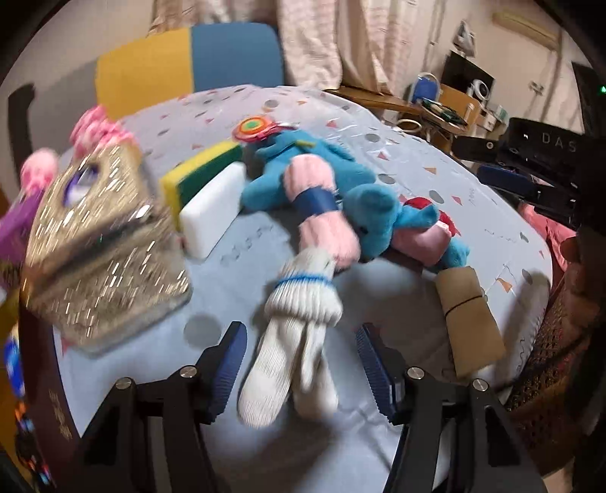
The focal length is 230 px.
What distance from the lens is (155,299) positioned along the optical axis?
14.5cm

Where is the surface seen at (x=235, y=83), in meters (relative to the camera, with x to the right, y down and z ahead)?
(-0.253, -0.699, 0.667)

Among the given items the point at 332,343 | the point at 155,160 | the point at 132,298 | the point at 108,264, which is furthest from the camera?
the point at 155,160

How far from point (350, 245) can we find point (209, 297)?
13.1 cm

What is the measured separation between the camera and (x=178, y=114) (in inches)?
18.93

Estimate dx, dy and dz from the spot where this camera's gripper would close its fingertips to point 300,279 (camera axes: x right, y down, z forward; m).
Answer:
(0.000, -0.026, 0.021)

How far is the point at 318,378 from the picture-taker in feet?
0.438

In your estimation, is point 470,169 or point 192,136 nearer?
point 192,136

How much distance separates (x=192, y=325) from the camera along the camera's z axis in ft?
0.547

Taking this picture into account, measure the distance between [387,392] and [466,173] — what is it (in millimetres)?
615

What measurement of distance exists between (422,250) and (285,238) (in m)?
0.141

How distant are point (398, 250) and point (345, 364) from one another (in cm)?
14.4

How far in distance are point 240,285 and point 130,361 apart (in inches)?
4.65

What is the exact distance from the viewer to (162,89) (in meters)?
0.545

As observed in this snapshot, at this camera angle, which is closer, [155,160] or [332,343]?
[332,343]

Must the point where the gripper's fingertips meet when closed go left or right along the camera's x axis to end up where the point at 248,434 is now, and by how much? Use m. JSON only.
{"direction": "left", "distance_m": 0.034}

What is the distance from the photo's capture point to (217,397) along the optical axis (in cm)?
6.9

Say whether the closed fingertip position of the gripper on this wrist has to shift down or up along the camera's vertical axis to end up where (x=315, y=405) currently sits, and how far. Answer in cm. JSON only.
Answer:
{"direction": "down", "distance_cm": 5.5}

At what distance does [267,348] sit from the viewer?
0.143 meters

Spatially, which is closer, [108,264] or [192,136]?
[108,264]

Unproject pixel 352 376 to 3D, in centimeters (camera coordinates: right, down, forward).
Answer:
(3.8, 8.1, 15.4)

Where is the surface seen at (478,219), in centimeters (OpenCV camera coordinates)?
(31.6, -8.2, 31.9)

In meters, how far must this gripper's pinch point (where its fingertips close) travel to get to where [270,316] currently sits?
0.033

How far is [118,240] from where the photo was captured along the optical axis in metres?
0.100

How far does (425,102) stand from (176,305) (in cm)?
186.0

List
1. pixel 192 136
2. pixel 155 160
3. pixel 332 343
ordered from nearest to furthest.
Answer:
1. pixel 332 343
2. pixel 155 160
3. pixel 192 136

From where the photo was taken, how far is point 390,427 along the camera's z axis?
128mm
